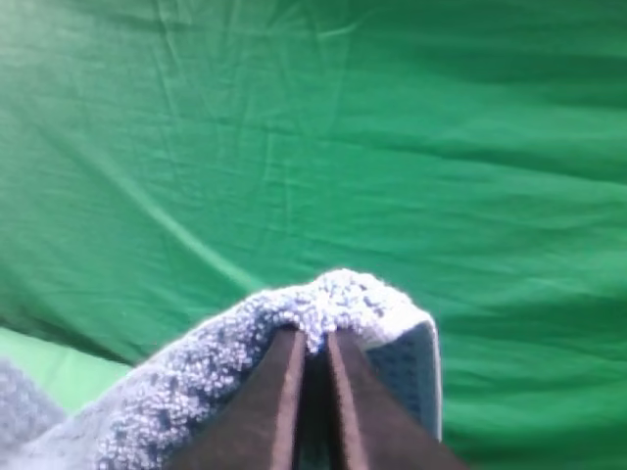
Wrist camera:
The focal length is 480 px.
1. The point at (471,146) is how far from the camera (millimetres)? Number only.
317
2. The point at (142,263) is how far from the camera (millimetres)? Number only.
507
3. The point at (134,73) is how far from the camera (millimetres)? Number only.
380
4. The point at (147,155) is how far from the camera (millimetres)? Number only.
421
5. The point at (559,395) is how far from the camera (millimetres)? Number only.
405
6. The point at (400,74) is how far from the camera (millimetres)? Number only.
309
